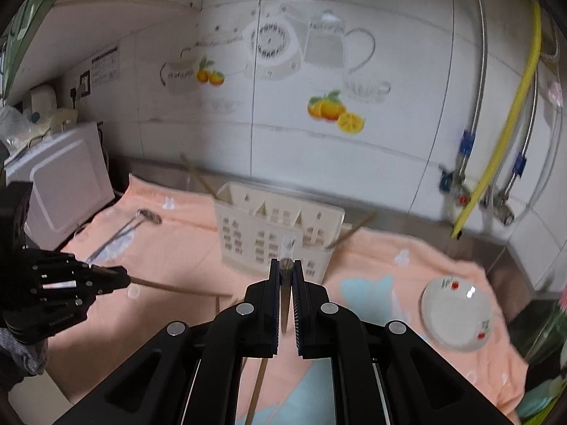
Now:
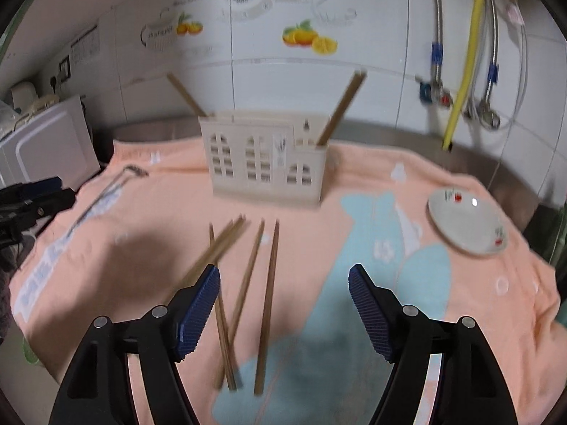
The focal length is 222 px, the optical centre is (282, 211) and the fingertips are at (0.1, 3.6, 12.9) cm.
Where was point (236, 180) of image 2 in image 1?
[244, 258]
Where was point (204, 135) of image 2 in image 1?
[217, 213]
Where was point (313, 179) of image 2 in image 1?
[317, 271]
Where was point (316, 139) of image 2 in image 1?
[325, 243]
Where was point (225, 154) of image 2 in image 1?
[236, 236]
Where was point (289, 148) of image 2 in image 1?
[297, 247]
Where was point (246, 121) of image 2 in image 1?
[259, 213]
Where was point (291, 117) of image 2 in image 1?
[305, 208]
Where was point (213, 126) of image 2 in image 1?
[226, 210]
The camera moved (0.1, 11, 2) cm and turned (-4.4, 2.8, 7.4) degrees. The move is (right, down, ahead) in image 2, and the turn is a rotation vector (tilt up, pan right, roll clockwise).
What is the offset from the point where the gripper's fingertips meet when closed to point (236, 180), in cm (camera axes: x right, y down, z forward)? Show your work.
Match in image 1: (244, 258)
Lens distortion: small
With the camera's turn undone = (244, 258) rotated by (4.4, -2.8, -7.4) degrees = (239, 246)
Parallax in y = 246 - 180 = 66 px
Pixels from centre = 246 - 211 = 35 px
Depth = (focal length * move down - pixels from centre * move ahead) / parallax = (222 * 11 - 35 * 2) / 66 = (2442 - 70) / 66 = 2372 / 66 = 35.9 cm
Right of the camera ~ -7.6 cm
Down from the camera ~ -5.0 cm
From the fingertips = (right, down, depth) - fingertips = (-7.6, -5.0, 35.9) - (0.1, 3.6, 12.9) = (-7.7, -8.6, 23.0) cm
Would the fingertips close on that exact spot? no
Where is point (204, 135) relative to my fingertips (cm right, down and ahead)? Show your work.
Match in image 1: (217, 213)
Lens distortion: too large to triangulate
Estimated depth ~ 31.3 cm
Right of the camera ~ -12.1 cm
Down from the camera ~ -11.6 cm
From the fingertips = (right, down, depth) - fingertips = (-12.1, -11.6, 31.3) - (0.1, 3.6, 12.9) = (-12.2, -15.2, 18.4) cm
Would the fingertips close on that exact spot? no
